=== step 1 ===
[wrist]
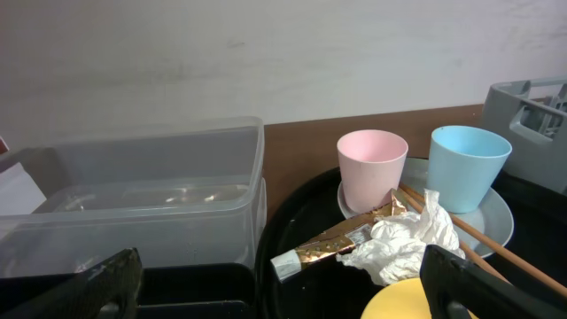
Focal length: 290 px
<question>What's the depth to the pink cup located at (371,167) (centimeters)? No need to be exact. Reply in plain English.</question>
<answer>30 centimetres from the camera.</answer>
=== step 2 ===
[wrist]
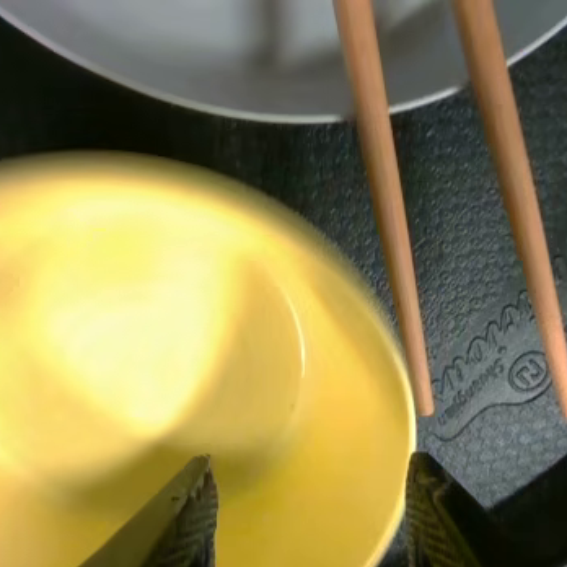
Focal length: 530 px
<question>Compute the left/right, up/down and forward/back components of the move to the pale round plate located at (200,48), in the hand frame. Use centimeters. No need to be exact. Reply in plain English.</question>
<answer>3 centimetres left, 7 centimetres up and 6 centimetres forward to get there.</answer>
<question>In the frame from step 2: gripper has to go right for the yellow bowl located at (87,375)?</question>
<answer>nope</answer>
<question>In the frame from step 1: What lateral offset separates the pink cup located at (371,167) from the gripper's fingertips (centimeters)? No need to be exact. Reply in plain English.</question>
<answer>Estimate: 9 centimetres right.</answer>
